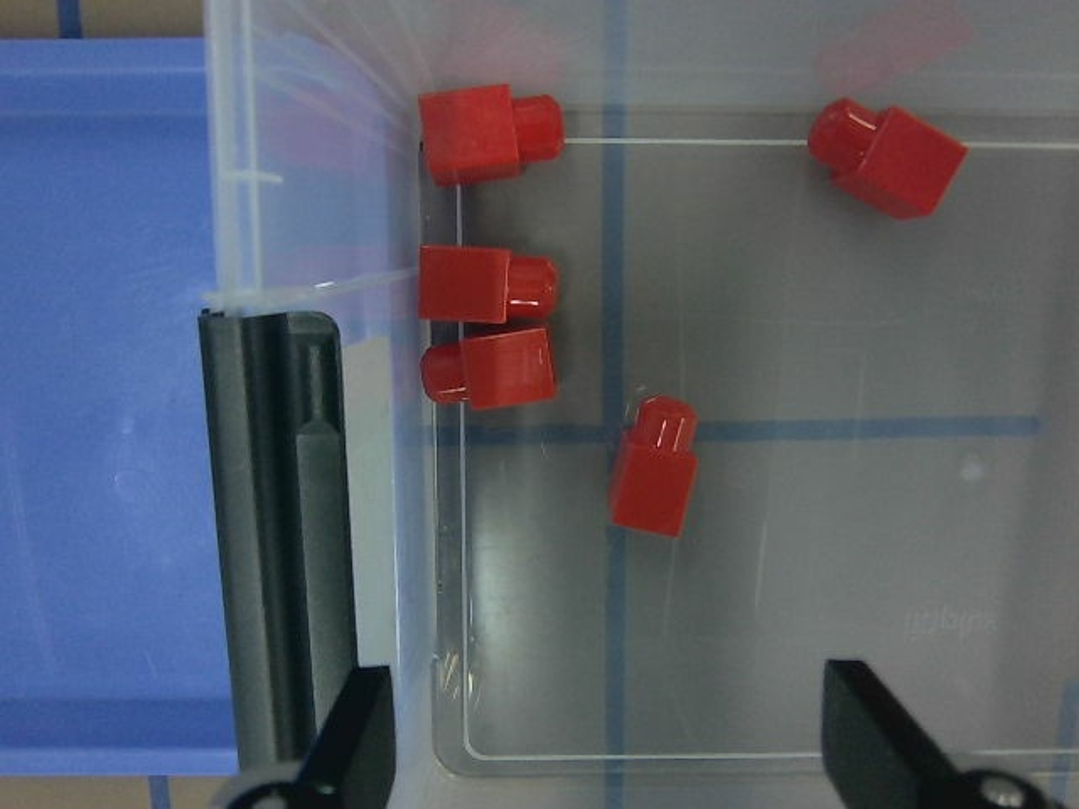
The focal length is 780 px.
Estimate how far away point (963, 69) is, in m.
0.30
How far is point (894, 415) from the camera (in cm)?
37.3
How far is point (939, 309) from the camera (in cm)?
36.3
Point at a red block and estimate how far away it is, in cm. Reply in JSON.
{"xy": [889, 159], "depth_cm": 31.7}
